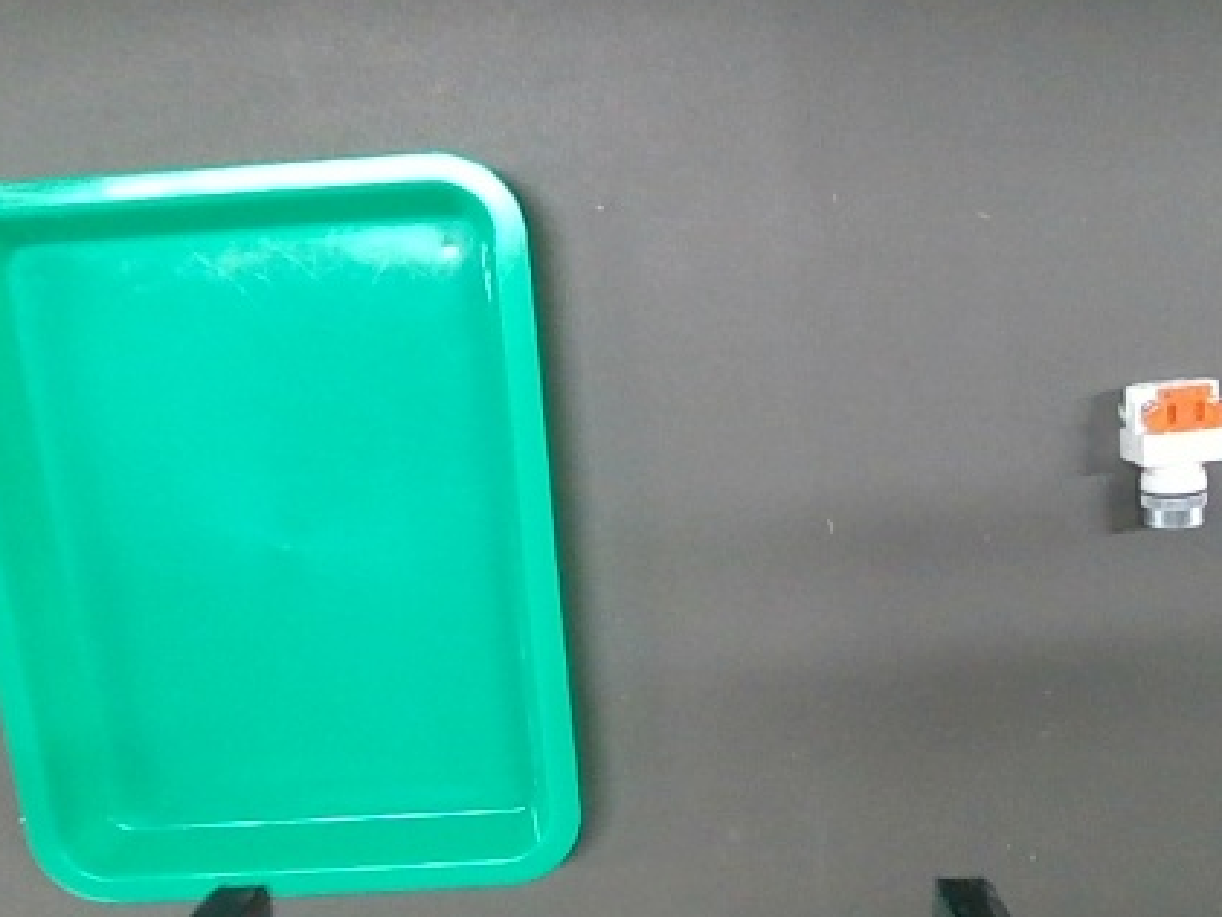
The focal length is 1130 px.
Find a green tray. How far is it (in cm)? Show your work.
Pixel: (242, 390)
Endpoints: (212, 170), (278, 890)
Size in pixels = sqrt((278 - 212)**2 + (890 - 170)**2) = 723 px
Real size ~ 33.0 cm
Depth = focal length * real size / size in pixels = 1130 * 33.0 / 723 = 51.6 cm
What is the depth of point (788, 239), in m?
0.494
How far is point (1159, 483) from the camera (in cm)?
48.9
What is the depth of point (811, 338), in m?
0.503
